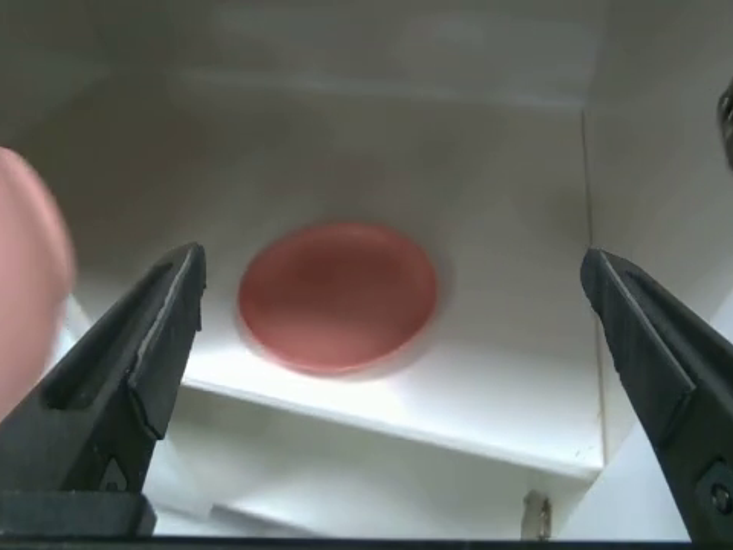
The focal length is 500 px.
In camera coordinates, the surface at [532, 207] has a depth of 0.537m.
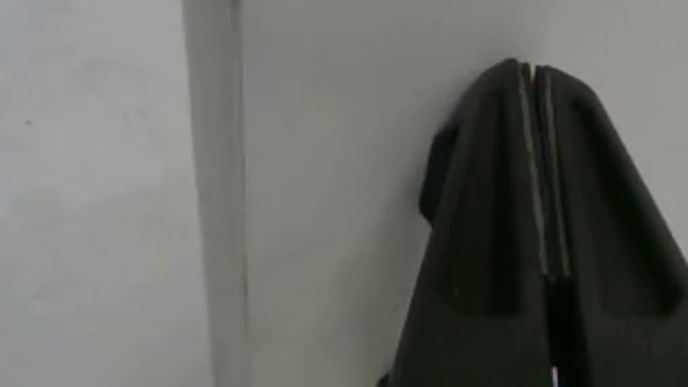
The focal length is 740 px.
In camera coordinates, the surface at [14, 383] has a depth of 0.826m.
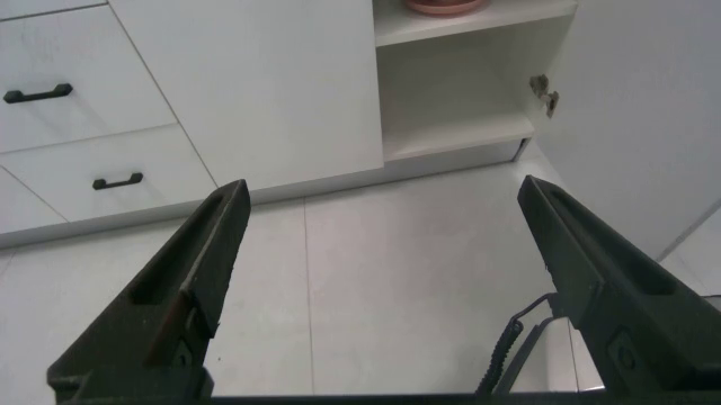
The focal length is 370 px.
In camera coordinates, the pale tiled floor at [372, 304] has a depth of 0.757m.
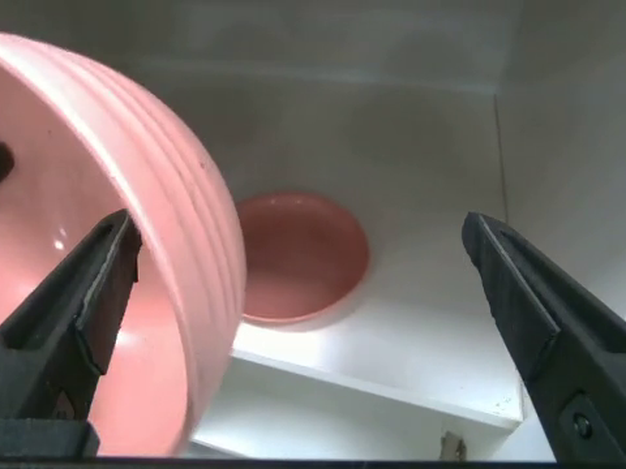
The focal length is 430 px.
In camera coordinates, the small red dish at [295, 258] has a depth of 0.422m.
